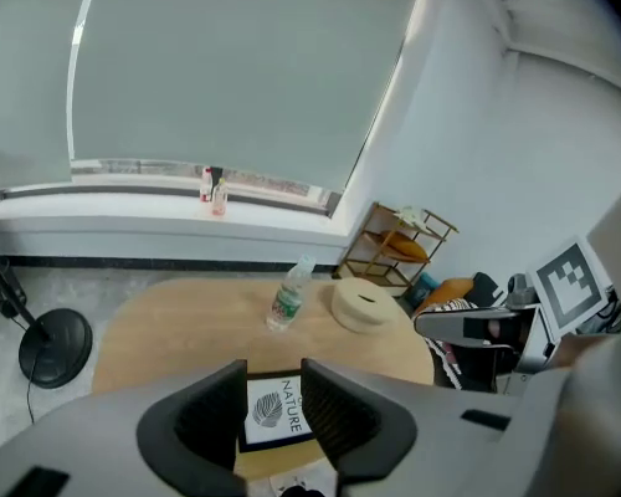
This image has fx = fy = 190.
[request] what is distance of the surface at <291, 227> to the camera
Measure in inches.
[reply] 48.6
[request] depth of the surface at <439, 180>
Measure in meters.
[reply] 1.648
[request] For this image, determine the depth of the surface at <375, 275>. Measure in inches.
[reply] 71.8
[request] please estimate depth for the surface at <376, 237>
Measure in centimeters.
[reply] 148.5
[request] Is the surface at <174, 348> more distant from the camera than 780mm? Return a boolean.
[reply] false
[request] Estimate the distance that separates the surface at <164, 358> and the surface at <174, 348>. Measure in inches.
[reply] 1.3
